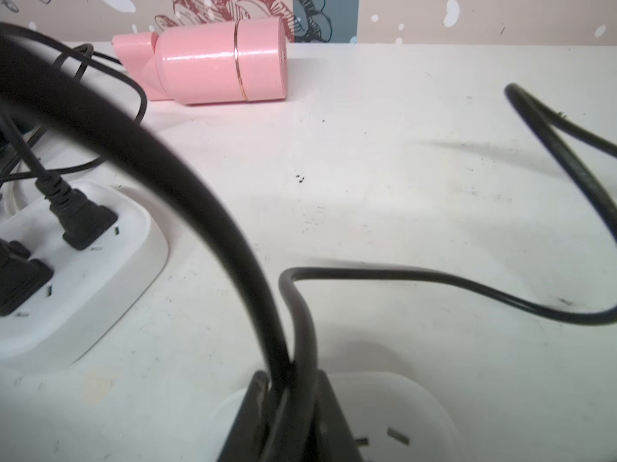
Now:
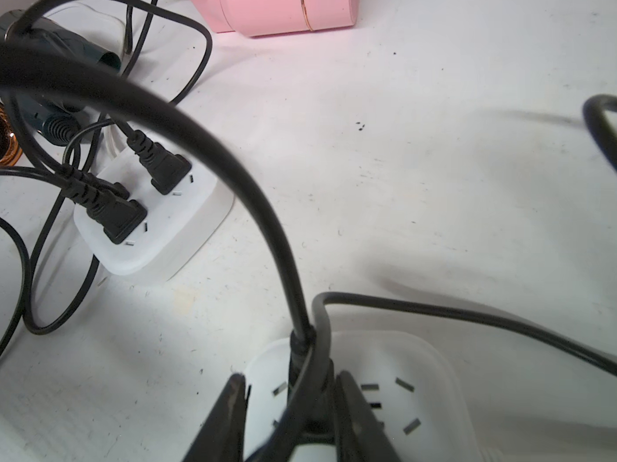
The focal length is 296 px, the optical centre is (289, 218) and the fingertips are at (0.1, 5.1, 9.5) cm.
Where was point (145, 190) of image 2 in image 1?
[53, 247]
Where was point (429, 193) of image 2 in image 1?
[373, 234]
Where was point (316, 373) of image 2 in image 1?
[302, 407]
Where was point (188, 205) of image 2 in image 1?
[111, 260]
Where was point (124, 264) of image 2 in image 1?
[11, 343]
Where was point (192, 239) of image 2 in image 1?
[113, 303]
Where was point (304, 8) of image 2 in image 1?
[240, 78]
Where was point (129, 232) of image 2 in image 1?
[24, 299]
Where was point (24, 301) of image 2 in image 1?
out of view
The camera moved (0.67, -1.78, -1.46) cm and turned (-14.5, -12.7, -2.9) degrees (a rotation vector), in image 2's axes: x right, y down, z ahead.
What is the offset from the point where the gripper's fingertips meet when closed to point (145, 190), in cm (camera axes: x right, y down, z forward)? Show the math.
In image 1: (53, 247)
Lens distortion: small, but non-square pixels can throw off triangulation
Depth by eye ≈ 20.4 cm
Right of the camera = (x - centre x) · depth / focal length = (145 - 289) · 20.4 / 296 = -9.9 cm
Down from the camera = (y - centre y) · depth / focal length = (190 - 218) · 20.4 / 296 = -1.9 cm
From the fingertips = (right, down, depth) - fingertips = (-9.9, -1.9, 20.4) - (0.1, 5.1, 9.5) = (-10.0, -7.0, 10.9) cm
Between the fingers? no
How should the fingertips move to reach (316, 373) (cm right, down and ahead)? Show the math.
In image 1: (302, 407)
Lens distortion: small
Corrected for the turn = (302, 407) rotated by (14.5, 12.7, 2.9) degrees = (357, 320)
Disparity in y = 320 - 373 = -53 px
Pixels from centre = 320 - 218 = 102 px
Depth = (focal length · move down - pixels from centre · move ahead) / disparity = (296 · (-1.78) - 102 · (-1.46)) / (-53) = (-526.88 - (-148.92)) / (-53) = -377.96 / (-53) = 7.1 cm
Right of the camera ≈ 0.6 cm
Down from the camera ≈ 3.5 cm
From the fingertips = (right, down, depth) - fingertips = (0.6, 3.5, 7.1) - (0.1, 5.1, 9.5) = (0.5, -1.6, -2.4) cm
Between the fingers? no
